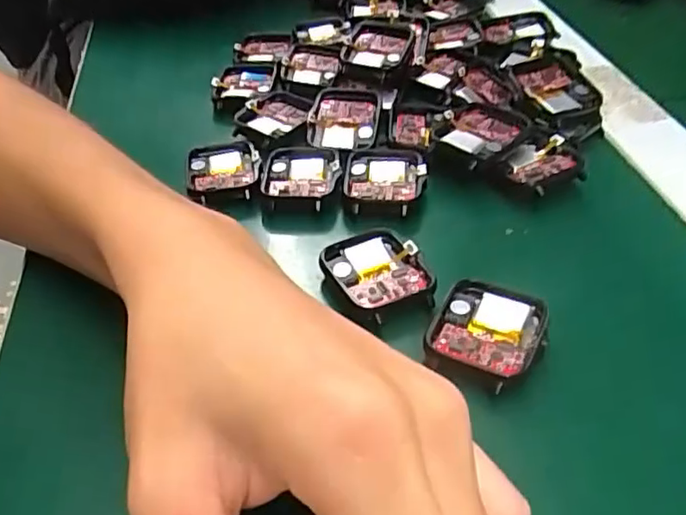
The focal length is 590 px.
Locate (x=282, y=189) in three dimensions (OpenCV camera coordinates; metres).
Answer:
(-0.031, -0.032, 0.289)

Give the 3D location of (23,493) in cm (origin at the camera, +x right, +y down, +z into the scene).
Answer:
(-10.5, 7.7, 17.4)

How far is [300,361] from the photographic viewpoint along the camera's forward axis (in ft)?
0.410

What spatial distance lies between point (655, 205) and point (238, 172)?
0.193 metres

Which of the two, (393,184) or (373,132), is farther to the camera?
(373,132)

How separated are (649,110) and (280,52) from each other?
21.5cm

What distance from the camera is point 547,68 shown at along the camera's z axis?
341 mm

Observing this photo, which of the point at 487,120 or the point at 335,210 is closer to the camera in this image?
the point at 335,210

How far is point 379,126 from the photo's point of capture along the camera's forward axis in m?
0.327

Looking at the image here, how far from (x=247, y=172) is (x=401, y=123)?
8.8cm

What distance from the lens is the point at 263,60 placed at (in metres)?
0.393

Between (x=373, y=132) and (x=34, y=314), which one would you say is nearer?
(x=34, y=314)

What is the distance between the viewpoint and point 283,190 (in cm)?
28.9

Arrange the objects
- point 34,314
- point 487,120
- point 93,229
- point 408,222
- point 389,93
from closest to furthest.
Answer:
point 93,229 → point 34,314 → point 408,222 → point 487,120 → point 389,93

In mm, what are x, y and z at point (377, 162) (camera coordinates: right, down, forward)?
(15, -46, 304)

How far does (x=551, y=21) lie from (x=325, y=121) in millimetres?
177

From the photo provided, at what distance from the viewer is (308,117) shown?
32.9 cm

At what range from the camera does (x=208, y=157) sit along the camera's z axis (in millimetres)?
311

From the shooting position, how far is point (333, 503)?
0.354ft

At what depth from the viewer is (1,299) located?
1274 millimetres

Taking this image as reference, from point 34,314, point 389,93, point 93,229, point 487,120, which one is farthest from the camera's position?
point 389,93

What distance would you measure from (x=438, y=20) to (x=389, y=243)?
0.758 feet
